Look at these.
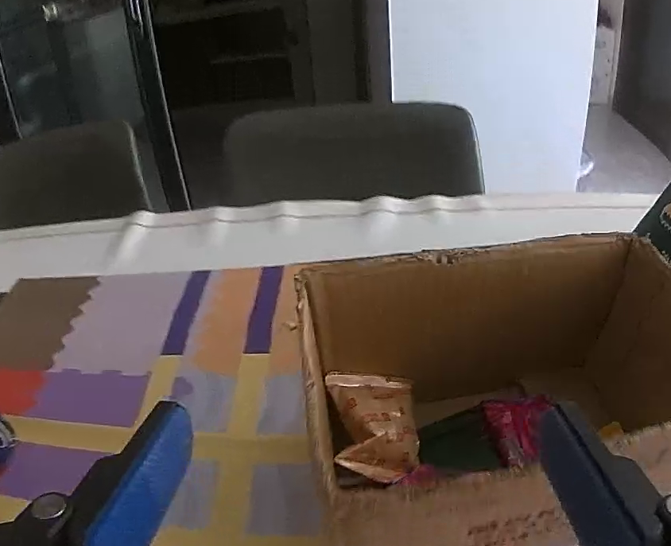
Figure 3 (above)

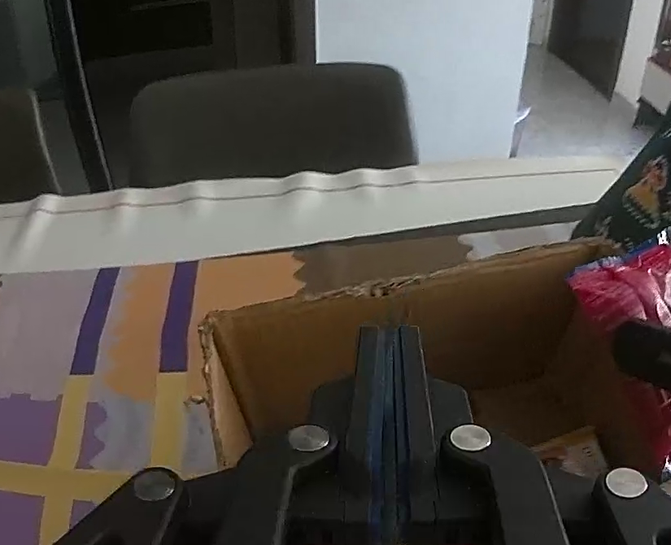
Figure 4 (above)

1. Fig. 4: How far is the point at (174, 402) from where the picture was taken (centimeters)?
About 37.0 centimetres
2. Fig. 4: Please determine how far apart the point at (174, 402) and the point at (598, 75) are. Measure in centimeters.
About 312.2 centimetres
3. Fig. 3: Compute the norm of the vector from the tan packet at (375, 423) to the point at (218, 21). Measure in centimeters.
About 324.4 centimetres
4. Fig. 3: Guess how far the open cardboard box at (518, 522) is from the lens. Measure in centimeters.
About 21.4 centimetres
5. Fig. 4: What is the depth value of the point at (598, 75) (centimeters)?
About 260.8 centimetres
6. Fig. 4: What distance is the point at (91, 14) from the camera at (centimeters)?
About 267.7 centimetres
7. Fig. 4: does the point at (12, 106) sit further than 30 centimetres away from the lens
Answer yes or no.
Yes
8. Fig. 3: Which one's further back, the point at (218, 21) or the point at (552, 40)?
The point at (218, 21)
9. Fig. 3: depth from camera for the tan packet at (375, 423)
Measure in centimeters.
About 30.3 centimetres
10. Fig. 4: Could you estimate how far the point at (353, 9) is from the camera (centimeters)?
About 113.4 centimetres
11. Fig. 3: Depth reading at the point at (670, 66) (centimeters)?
About 240.0 centimetres
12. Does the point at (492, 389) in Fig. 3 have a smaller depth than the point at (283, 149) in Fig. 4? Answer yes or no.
Yes
